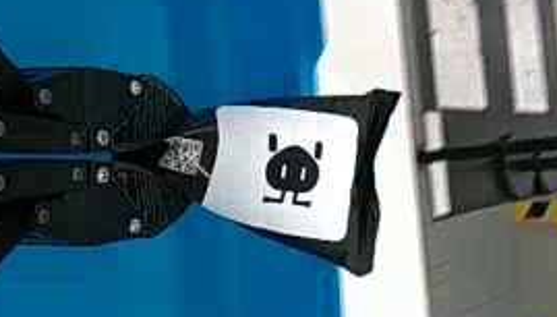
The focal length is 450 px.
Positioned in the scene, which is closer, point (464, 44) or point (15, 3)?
point (15, 3)

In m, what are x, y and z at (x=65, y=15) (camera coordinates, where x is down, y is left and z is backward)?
(-0.076, 0.112, -0.251)

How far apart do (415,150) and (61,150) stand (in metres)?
1.653

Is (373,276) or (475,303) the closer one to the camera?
(373,276)

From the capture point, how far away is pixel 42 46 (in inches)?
9.60

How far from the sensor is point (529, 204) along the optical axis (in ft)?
6.848

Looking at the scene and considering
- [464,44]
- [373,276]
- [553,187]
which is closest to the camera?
[373,276]

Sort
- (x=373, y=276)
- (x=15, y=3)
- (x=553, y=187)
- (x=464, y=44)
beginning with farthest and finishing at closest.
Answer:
(x=553, y=187) > (x=464, y=44) > (x=373, y=276) > (x=15, y=3)

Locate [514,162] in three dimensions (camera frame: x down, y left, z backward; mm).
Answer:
(21, -1176, -2115)

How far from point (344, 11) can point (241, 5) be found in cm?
12.5

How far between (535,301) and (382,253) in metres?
2.094

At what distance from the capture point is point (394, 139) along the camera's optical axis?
407 mm

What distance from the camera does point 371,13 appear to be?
1.311ft

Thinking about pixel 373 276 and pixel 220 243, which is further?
pixel 373 276

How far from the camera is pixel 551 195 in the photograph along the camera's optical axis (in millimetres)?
2115

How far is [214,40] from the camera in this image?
0.297m

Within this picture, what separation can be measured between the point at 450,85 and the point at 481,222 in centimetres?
62.9

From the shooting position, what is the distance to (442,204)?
1.759 meters

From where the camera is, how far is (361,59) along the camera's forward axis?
15.19 inches

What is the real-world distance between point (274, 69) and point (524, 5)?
270.2cm

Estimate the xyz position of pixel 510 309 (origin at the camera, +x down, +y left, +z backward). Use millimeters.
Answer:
(718, -1096, -2011)

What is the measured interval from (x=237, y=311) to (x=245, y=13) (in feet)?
0.615

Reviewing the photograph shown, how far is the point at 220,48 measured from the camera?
29.7 centimetres
